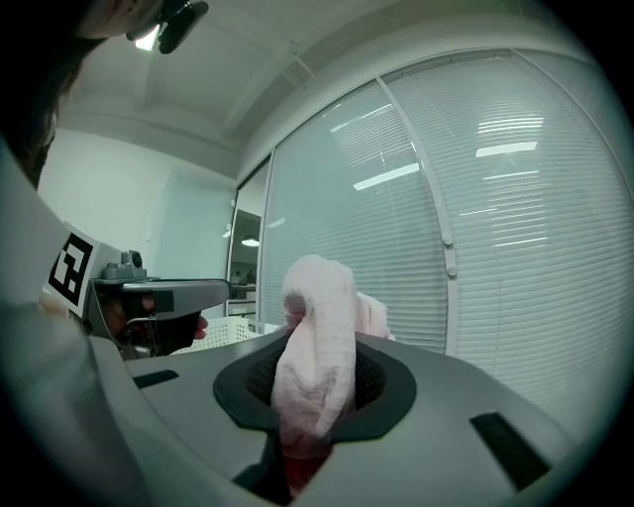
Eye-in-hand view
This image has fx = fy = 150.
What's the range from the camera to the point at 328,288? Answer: 95 millimetres
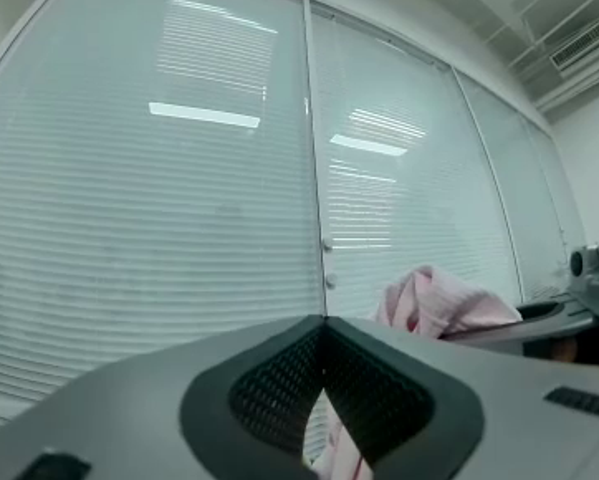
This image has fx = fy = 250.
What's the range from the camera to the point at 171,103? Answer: 605 millimetres
